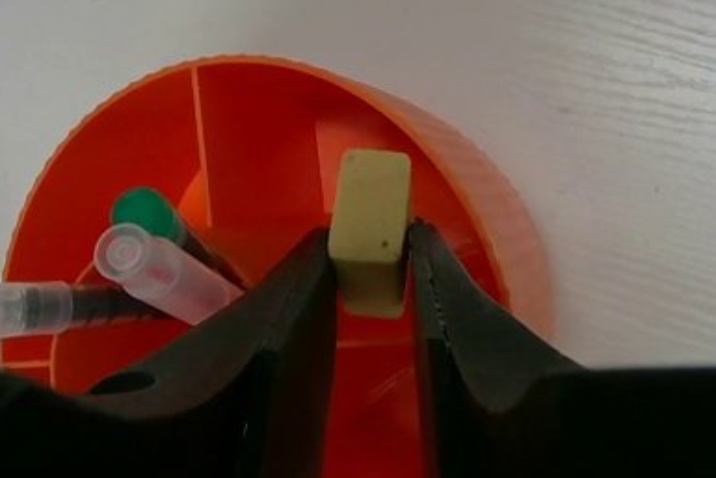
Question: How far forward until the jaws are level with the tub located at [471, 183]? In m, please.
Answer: 0.027 meters in the pointing direction.

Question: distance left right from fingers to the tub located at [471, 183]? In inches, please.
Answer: From here, 0.9 inches to the right.

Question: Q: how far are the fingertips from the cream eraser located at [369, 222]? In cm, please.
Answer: Distance is 1.9 centimeters.

